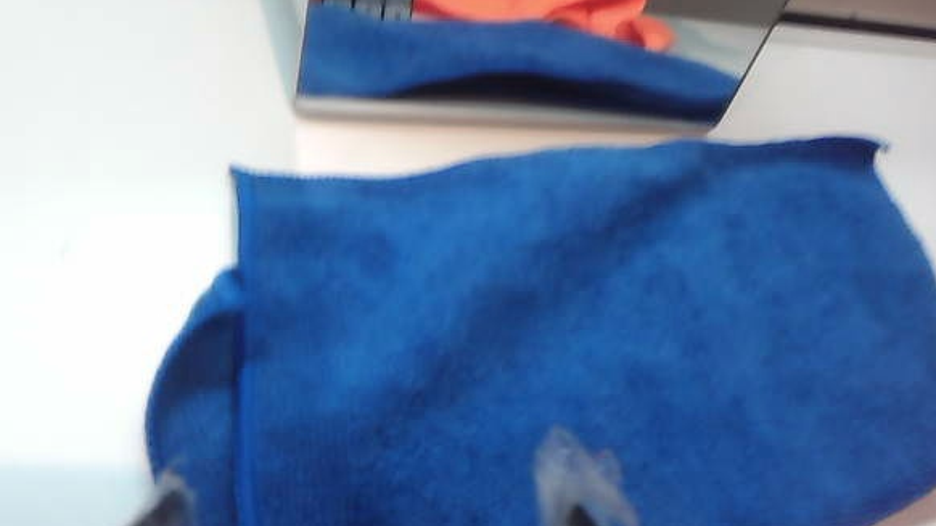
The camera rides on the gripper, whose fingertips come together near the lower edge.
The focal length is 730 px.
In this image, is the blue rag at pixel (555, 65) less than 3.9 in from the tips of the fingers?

No

